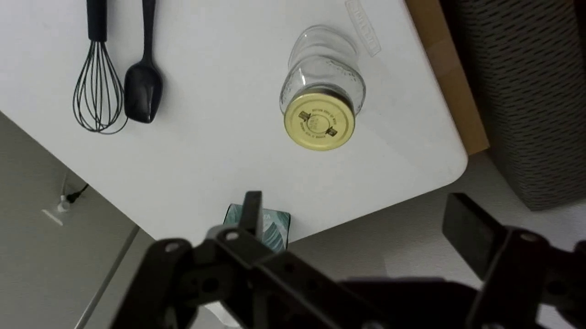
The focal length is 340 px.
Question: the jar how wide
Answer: 8.0 cm.

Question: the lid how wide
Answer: 6.4 cm.

